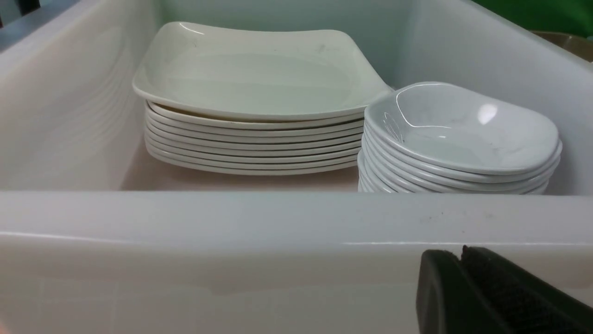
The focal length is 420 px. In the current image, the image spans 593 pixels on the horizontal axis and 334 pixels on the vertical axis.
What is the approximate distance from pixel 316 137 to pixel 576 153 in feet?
0.635

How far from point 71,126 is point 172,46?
0.225 m

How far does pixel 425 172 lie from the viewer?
265 millimetres

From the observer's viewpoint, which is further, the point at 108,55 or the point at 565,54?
the point at 108,55

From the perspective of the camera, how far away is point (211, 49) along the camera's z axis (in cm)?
51.2

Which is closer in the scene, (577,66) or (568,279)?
(568,279)

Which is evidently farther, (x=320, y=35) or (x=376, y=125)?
(x=320, y=35)

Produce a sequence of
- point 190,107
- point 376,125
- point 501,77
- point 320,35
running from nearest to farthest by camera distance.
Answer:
point 376,125
point 190,107
point 501,77
point 320,35

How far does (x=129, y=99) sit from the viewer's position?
0.417 meters

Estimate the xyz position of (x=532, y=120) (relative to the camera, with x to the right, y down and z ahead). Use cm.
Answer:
(17.7, -3.9, 31.8)

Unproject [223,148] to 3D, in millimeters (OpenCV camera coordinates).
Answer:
(-64, -20, 356)

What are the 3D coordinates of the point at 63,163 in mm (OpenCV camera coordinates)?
(-160, -6, 286)

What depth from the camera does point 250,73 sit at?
18.87 inches

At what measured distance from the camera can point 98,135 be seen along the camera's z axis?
0.342m

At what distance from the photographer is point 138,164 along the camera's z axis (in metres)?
0.407

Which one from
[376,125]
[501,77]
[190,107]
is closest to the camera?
[376,125]

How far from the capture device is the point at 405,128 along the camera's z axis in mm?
340

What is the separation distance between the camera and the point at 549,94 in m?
0.330

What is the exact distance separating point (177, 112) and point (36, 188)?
0.123 m

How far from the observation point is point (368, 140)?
300 millimetres

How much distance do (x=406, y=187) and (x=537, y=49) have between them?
7.22 inches

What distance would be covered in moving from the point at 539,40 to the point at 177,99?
325mm

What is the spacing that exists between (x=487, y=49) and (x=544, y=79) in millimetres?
90
